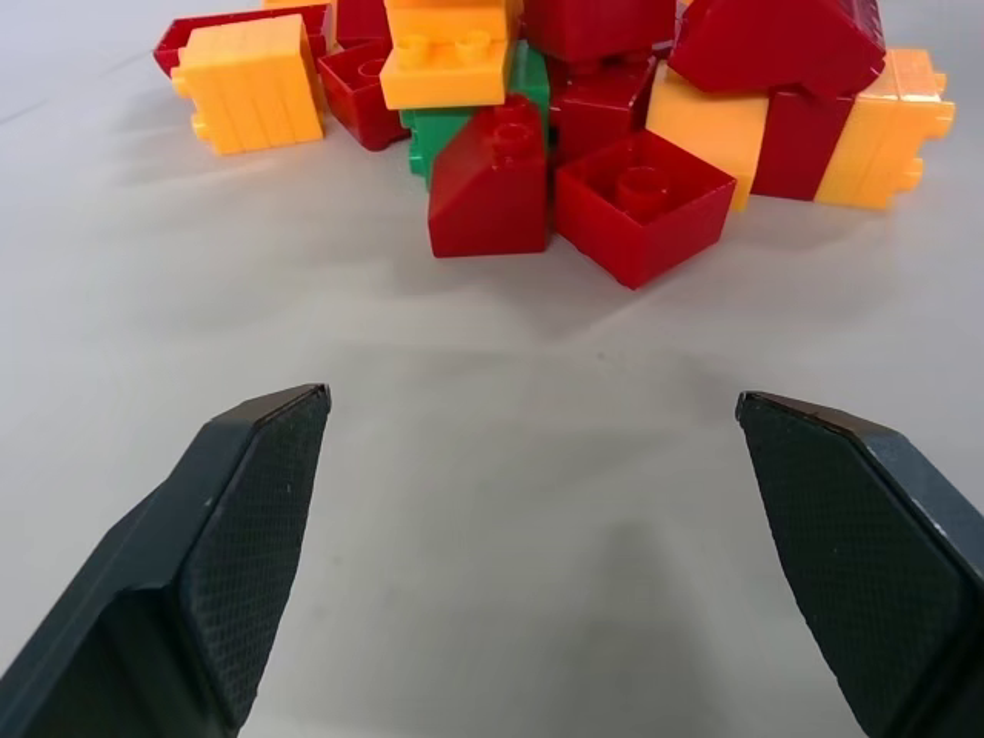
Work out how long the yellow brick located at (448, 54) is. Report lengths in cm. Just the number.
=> 3.4
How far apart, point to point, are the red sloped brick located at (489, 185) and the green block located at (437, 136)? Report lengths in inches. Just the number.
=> 1.3
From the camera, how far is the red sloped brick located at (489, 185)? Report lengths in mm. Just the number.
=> 157
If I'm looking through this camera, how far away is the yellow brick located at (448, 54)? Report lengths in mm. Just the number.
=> 164
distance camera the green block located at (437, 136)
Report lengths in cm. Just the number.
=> 17.7
